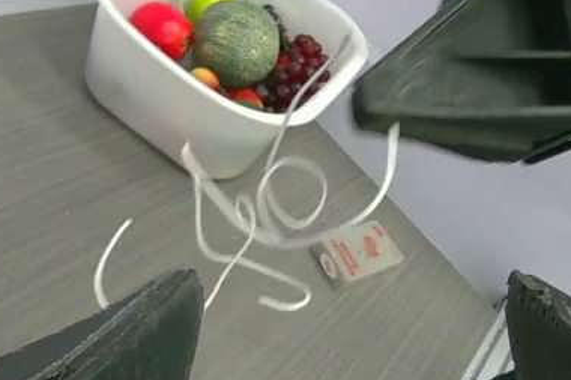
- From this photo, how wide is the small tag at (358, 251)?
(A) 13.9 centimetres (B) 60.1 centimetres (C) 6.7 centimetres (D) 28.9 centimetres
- (C)
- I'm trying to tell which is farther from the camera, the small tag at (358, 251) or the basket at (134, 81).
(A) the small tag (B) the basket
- (A)
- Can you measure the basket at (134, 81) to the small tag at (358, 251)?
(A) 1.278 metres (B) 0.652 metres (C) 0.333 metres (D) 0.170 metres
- (C)
